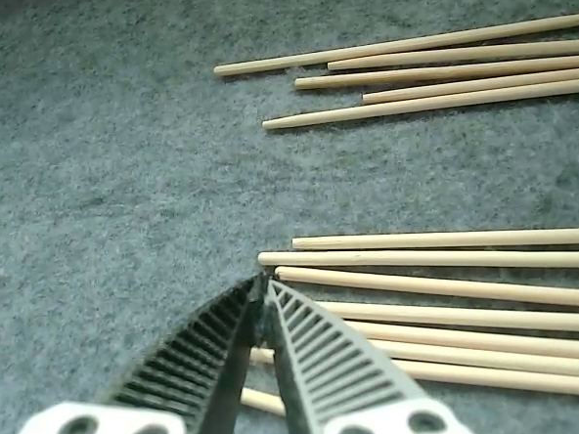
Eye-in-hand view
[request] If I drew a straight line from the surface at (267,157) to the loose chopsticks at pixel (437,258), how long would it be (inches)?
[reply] 3.6 inches
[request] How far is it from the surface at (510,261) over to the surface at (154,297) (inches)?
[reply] 5.7 inches
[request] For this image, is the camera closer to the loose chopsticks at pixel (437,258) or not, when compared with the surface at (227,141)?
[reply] Yes
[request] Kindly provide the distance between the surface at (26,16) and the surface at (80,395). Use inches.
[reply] 11.4 inches
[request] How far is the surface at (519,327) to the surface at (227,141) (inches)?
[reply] 6.0 inches
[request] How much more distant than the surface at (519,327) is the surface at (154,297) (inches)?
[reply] 1.5 inches
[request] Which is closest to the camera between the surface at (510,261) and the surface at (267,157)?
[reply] The surface at (510,261)
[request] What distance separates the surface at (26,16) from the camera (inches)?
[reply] 12.9 inches
